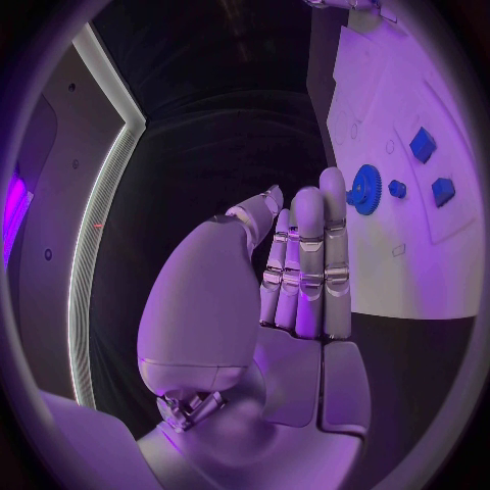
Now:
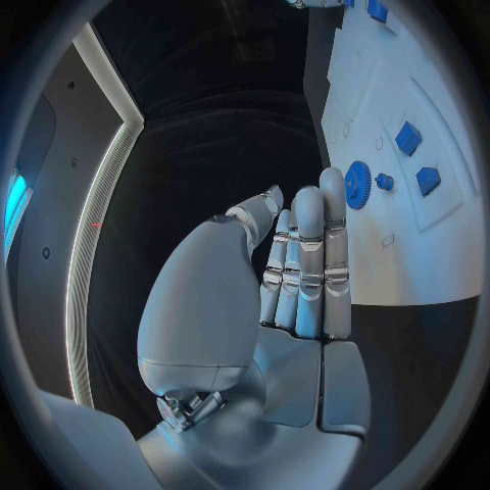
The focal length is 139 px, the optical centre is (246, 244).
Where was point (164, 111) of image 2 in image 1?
[166, 112]
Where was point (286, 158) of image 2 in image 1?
[289, 159]
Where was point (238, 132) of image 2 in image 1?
[240, 132]
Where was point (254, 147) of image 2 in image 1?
[257, 147]
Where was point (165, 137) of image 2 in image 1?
[167, 138]
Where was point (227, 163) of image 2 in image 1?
[229, 164]
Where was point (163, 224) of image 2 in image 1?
[165, 225]
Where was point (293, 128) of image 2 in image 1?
[296, 127]
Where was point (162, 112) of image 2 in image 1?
[164, 113]
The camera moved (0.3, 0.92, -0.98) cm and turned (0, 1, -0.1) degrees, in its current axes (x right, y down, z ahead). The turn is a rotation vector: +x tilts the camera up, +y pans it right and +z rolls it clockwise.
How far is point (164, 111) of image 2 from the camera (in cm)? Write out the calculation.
In image 1: (166, 112)
Lens distortion: too large to triangulate
Depth: about 115.6 cm
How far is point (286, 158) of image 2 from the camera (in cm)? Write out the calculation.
In image 1: (289, 159)
Lens distortion: too large to triangulate
Depth: about 66.9 cm
